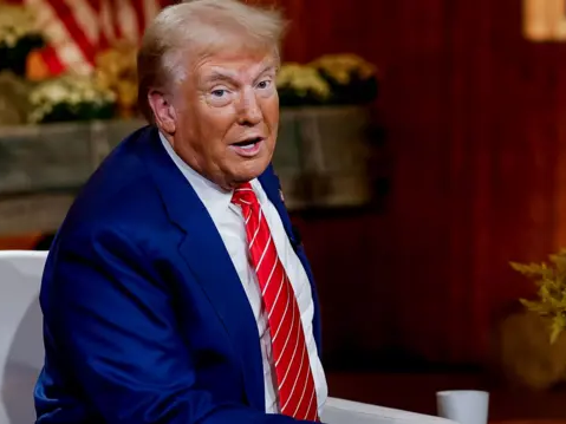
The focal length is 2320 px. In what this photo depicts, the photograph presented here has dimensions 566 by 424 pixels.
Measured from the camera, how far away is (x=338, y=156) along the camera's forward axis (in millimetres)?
9058

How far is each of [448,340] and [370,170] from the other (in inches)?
29.7

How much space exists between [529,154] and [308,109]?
2.83 feet

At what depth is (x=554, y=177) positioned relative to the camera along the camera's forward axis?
28.9 ft

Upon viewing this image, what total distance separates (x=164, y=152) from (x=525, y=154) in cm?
561

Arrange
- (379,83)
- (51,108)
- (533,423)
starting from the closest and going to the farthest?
(533,423) → (51,108) → (379,83)

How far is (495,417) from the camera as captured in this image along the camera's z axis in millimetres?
7661

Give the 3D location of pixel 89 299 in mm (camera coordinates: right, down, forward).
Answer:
(-261, 118, 3126)

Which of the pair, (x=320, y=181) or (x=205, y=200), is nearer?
(x=205, y=200)

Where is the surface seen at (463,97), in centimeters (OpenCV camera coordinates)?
(70, -44, 899)

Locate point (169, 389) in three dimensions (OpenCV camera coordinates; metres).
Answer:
(-0.15, 0.24, 3.10)

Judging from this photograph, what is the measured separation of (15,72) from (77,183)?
53 centimetres

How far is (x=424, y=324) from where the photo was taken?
30.8 feet

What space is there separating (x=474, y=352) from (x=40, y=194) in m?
2.25

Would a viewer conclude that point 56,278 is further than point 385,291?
No

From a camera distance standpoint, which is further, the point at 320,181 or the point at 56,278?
the point at 320,181

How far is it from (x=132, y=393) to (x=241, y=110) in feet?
1.57

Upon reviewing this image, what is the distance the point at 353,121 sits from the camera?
361 inches

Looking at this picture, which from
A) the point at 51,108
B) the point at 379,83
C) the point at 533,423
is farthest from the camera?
the point at 379,83

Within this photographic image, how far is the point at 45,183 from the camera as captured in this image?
7.61 m

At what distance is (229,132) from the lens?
3328mm

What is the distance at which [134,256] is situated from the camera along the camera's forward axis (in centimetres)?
314

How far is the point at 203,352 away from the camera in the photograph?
10.6 ft
